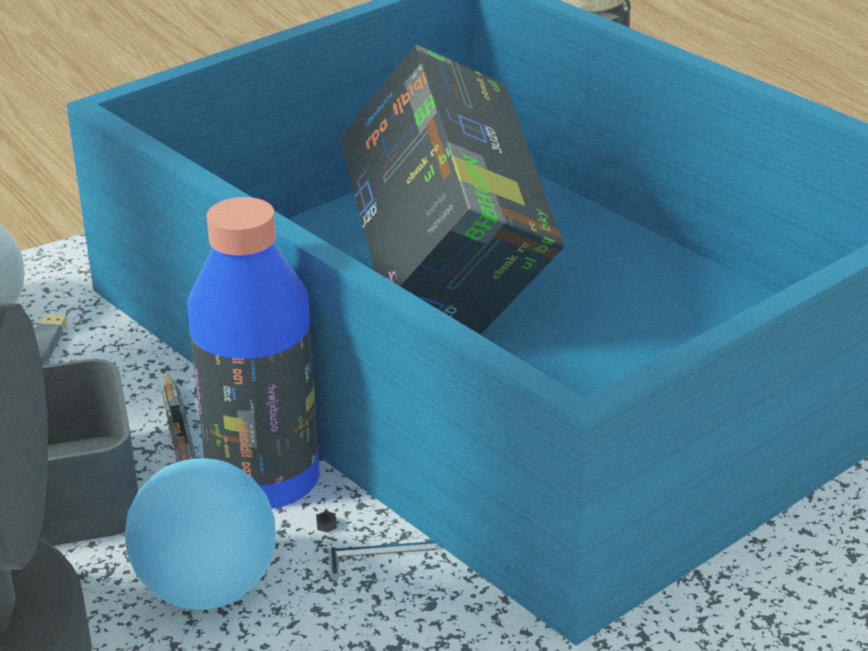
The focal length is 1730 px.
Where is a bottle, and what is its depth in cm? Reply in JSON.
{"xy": [254, 354], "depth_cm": 78.9}
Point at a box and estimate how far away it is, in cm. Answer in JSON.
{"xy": [449, 189], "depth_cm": 88.9}
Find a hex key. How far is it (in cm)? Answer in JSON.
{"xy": [374, 550], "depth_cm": 80.6}
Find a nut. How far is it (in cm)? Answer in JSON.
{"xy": [326, 521], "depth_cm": 82.9}
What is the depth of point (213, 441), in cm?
82.5
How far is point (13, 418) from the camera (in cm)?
66.6
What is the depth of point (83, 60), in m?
3.26
